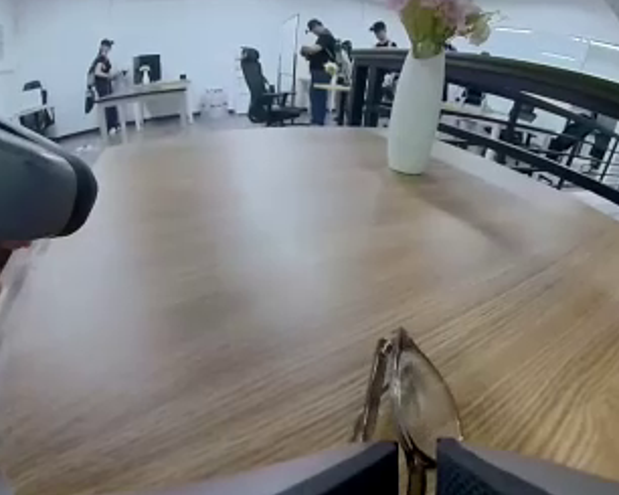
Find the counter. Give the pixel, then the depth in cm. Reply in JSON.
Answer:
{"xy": [211, 298], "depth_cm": 21.3}

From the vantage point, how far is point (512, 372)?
13.8cm

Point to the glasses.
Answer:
(401,376)

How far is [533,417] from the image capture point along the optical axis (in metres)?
0.111

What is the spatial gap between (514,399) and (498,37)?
5831 mm

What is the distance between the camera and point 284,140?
2.135 feet

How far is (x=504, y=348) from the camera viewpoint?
155 mm

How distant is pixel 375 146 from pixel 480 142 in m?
0.387

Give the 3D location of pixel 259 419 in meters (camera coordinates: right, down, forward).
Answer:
(-0.027, 0.078, 0.133)

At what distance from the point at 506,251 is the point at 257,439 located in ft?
0.892

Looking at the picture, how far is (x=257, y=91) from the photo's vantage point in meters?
3.484

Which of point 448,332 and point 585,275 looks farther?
point 585,275

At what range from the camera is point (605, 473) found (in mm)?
74

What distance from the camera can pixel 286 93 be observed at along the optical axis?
3.620 m

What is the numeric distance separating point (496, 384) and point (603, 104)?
2.270ft

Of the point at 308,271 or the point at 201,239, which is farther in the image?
the point at 201,239

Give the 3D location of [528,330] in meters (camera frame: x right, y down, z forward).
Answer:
(0.147, 0.055, 0.165)

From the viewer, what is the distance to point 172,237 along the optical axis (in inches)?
11.41

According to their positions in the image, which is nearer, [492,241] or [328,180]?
[492,241]
